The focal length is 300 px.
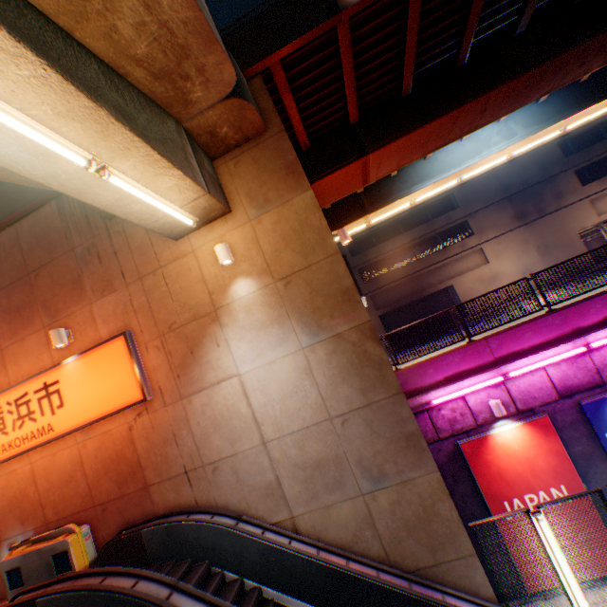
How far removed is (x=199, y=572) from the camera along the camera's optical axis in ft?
18.3

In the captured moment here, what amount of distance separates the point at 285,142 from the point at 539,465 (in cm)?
1110

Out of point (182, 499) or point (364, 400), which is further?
point (182, 499)

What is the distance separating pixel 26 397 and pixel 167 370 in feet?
12.7

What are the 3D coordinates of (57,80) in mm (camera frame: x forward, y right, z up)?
(3062, -2483, 2254)

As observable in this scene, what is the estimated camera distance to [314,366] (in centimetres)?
619

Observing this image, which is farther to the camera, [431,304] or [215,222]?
[431,304]

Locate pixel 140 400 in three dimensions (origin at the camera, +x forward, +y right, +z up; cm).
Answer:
(678, -363, -217)

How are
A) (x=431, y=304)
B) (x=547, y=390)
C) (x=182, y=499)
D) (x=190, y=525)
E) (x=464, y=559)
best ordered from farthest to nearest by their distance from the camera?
(x=431, y=304), (x=547, y=390), (x=182, y=499), (x=190, y=525), (x=464, y=559)

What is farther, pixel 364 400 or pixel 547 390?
pixel 547 390

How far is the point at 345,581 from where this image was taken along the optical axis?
17.5 feet

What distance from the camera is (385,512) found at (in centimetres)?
573

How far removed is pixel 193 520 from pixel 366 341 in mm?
4912

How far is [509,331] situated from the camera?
926cm

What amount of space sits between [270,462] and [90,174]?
5.95 m

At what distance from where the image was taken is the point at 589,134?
27.9m

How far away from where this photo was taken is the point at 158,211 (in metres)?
5.71

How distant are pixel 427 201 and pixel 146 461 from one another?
102 ft

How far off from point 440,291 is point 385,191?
1932 cm

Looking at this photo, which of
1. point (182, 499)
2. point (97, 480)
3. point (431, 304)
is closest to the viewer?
point (182, 499)

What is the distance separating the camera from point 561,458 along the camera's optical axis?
28.3 ft

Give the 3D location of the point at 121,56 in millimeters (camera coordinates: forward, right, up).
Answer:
(4023, -2408, 3275)

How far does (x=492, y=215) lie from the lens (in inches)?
1123
